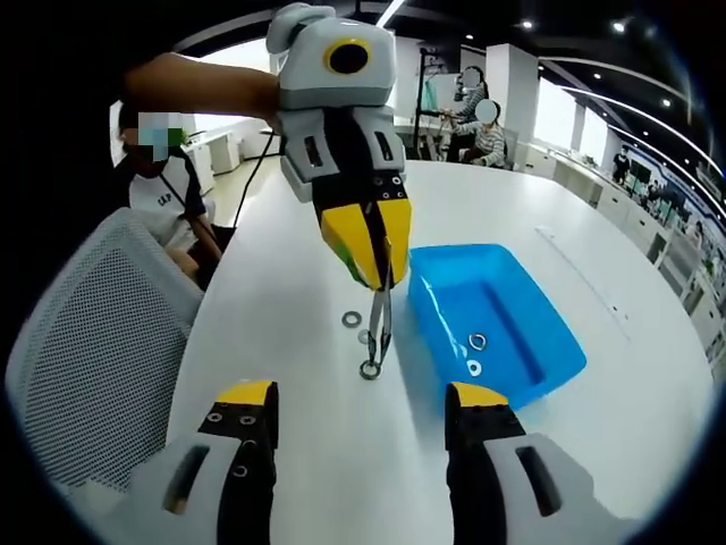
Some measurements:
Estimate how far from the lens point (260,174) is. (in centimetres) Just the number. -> 304.2
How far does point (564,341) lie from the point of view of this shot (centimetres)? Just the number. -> 15.0
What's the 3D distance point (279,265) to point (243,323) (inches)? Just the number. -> 3.8
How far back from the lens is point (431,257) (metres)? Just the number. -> 0.236
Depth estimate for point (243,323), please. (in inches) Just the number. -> 8.8
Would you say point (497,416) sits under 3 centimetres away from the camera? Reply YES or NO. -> NO.
